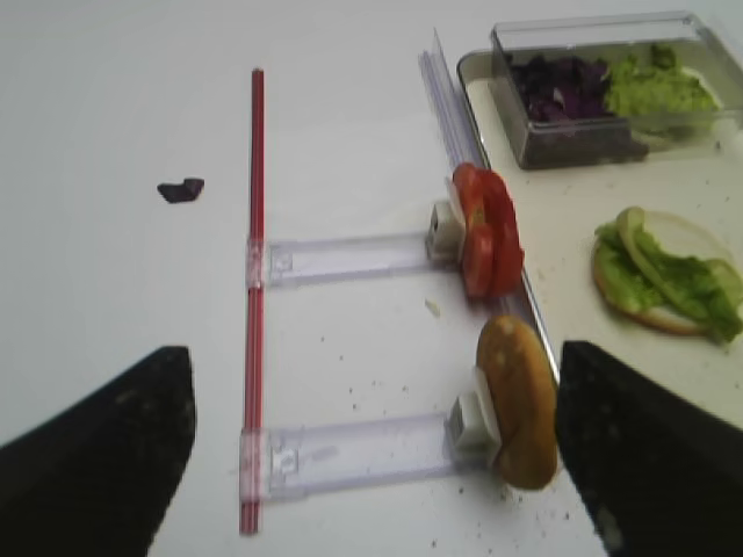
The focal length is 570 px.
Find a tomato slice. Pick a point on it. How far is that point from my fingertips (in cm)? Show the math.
Where the fingertips would meet: pixel (377, 382), depth ≈ 12.1 cm
Tomato slice: pixel (478, 255), depth ≈ 35.9 cm
Forward = object depth - fingertip depth = 35.9 - 12.1 = 23.8 cm
Right of the fingertips ≈ 6.6 cm
Down from the fingertips ≈ -2.5 cm
Distance = √(forward² + right² + down²) = √(23.8² + 6.6² + (-2.5)²) = 24.8 cm
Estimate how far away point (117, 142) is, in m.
0.488
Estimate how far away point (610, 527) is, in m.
0.099
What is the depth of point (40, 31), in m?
0.583
